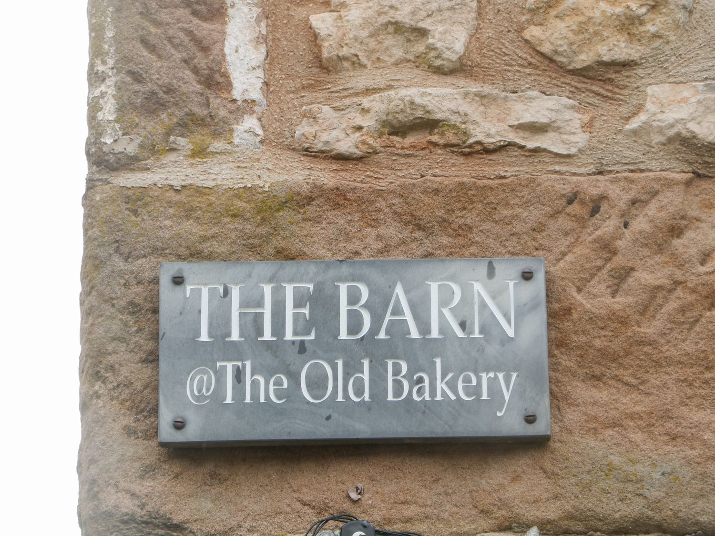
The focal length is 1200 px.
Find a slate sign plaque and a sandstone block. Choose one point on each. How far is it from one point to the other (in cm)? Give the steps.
Slate sign plaque: at (353, 350), depth: about 92.0 cm
Sandstone block: at (443, 123), depth: about 97.7 cm
Gap across the image: about 19.5 cm
Depth gap = 97.7 - 92.0 = 5.7 cm
Straight-line distance = sqrt(gap across the image^2 + depth gap^2) = sqrt(19.5^2 + 5.7^2) = 20.3 cm
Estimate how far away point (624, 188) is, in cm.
95.8
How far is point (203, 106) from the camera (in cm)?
98.0
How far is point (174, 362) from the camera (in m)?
0.92
